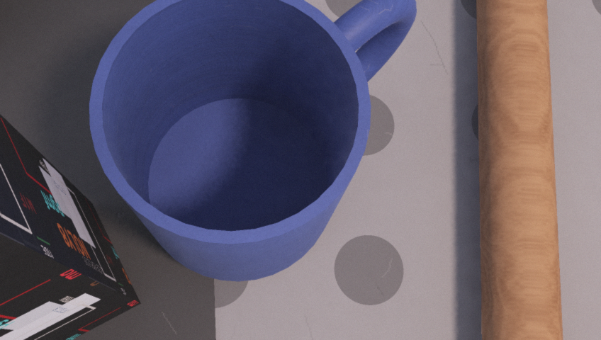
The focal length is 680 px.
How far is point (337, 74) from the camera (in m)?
0.18
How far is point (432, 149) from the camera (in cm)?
24.9
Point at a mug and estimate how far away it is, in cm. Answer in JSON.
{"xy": [239, 122], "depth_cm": 24.2}
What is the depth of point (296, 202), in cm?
23.5
